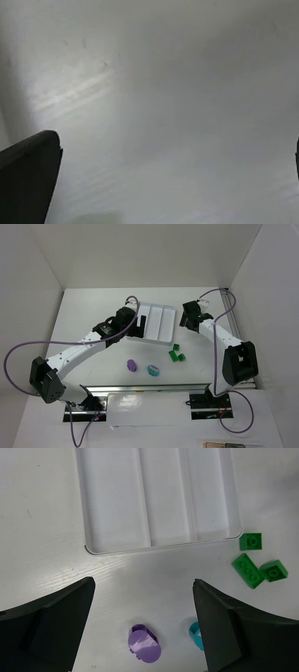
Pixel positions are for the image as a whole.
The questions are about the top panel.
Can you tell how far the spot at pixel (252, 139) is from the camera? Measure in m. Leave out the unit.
0.253
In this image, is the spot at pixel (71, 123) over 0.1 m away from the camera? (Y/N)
Y
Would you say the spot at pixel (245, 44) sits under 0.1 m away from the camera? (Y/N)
N
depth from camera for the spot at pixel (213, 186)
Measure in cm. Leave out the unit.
25.9
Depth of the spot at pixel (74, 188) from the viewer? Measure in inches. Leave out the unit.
10.4
